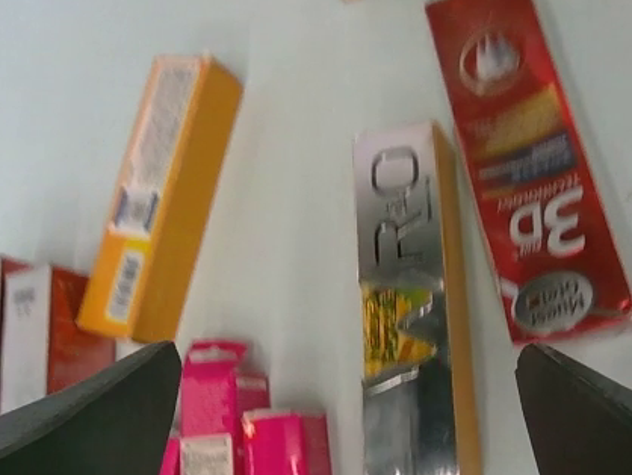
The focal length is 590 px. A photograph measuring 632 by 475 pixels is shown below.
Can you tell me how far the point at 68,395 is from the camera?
10.6 centimetres

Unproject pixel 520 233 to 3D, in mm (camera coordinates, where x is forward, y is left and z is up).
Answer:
(275, -97, 2)

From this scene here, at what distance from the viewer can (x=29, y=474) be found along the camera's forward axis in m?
0.082

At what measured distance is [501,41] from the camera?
0.304m

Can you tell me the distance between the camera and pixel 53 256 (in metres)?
0.467

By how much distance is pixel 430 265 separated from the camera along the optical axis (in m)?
0.287

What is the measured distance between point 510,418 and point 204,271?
0.215 metres

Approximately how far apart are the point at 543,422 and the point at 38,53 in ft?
1.794

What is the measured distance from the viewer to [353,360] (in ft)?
1.097

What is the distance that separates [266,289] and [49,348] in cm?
13.7

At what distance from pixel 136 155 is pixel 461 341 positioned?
9.55 inches

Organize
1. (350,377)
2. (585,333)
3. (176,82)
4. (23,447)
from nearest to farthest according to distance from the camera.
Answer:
1. (23,447)
2. (585,333)
3. (350,377)
4. (176,82)

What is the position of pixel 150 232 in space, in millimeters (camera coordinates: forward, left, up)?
(375, 102, 3)

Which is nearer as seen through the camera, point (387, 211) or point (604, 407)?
point (604, 407)

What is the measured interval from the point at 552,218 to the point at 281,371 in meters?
0.178

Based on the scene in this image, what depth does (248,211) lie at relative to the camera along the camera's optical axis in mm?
395

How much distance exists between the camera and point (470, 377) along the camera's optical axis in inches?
11.60

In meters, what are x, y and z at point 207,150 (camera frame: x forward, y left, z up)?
(0.402, 0.071, 0.057)

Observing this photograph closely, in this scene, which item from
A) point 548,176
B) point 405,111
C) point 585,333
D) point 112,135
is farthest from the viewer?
point 112,135

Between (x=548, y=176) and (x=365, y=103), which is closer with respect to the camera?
(x=548, y=176)

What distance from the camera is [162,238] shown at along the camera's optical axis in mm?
377

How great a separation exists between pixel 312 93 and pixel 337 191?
7.4 cm

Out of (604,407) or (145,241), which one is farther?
(145,241)
